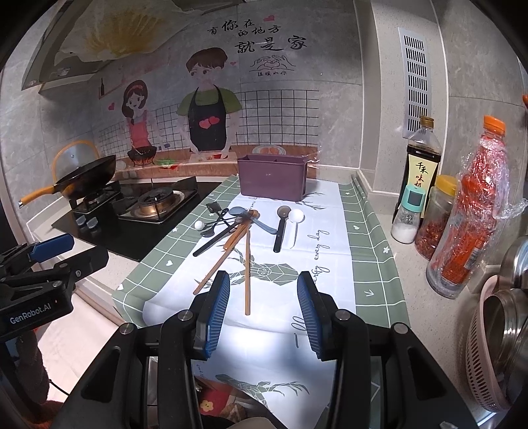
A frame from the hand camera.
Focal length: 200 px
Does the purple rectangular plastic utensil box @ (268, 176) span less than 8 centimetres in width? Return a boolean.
false

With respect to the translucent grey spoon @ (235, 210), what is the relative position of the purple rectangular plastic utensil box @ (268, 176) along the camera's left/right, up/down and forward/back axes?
right by 8.0 centimetres, up by 9.3 centimetres and forward by 4.0 centimetres

